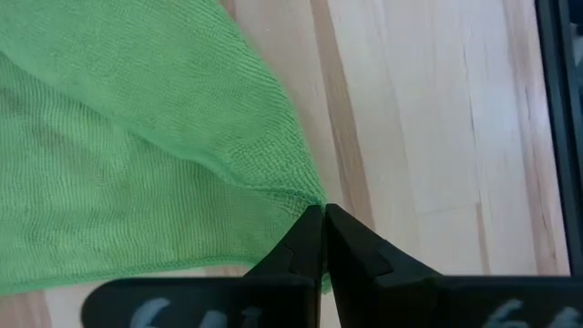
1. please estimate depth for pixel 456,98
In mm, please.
182 mm.
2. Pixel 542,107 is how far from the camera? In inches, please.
7.4 in.
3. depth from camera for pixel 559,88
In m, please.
0.189 m.
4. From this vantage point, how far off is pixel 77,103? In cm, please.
14.9 cm.
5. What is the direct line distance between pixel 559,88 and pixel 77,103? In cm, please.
28.6 cm.
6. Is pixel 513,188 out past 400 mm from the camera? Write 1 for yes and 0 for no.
0
